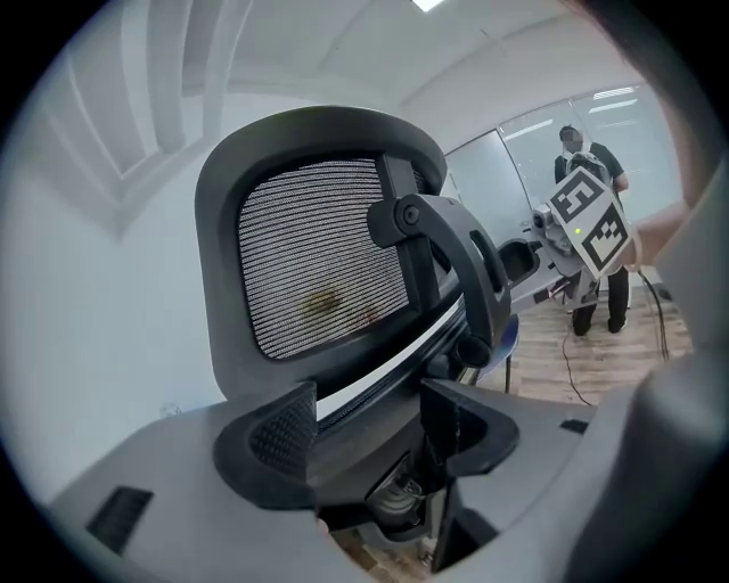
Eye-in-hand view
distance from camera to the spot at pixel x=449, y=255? 0.10 meters
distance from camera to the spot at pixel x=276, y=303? 0.09 meters
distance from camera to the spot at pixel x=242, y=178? 0.07 meters
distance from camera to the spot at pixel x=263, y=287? 0.09 meters
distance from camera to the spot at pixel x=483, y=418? 0.04 meters
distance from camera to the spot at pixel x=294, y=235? 0.10 meters
